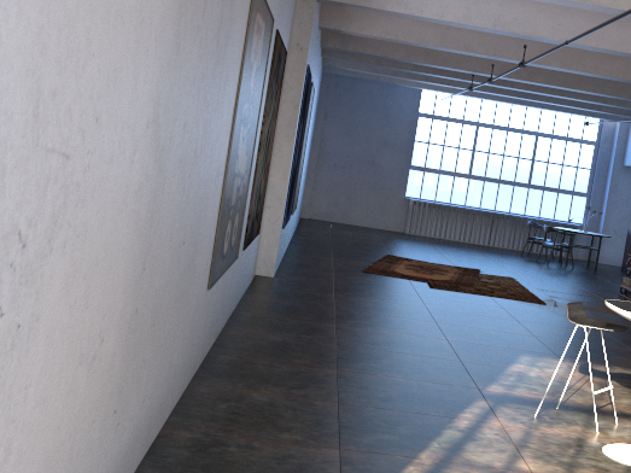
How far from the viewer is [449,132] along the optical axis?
26.3 m

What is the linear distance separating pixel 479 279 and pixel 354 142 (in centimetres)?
995

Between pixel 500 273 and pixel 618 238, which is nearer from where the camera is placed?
pixel 500 273

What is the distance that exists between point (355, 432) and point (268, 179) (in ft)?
22.4

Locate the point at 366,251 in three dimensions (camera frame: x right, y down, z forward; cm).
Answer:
(92, 27, 1923)

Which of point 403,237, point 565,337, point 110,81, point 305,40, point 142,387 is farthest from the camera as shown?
point 403,237

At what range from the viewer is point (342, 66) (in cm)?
2257

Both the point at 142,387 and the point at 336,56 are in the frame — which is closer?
the point at 142,387

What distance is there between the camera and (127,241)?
396cm

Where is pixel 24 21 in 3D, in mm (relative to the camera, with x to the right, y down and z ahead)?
(-601, -450, 2315)

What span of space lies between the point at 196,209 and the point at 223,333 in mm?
3270

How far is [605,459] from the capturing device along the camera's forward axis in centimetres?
652

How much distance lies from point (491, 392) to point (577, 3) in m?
4.27

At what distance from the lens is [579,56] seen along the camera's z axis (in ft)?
52.2

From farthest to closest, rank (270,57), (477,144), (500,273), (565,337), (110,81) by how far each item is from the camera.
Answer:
(477,144), (500,273), (565,337), (270,57), (110,81)

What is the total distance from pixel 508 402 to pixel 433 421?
3.70ft

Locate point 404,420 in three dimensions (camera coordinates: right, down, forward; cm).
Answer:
(57, 118, 685)

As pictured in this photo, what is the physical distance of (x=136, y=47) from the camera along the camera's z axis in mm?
3558

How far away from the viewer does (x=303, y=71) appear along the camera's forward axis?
43.4 ft

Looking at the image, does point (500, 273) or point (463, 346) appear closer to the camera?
point (463, 346)

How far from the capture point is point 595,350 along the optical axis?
1108cm

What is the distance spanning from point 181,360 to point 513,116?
68.8 ft

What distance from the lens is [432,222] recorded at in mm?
26137
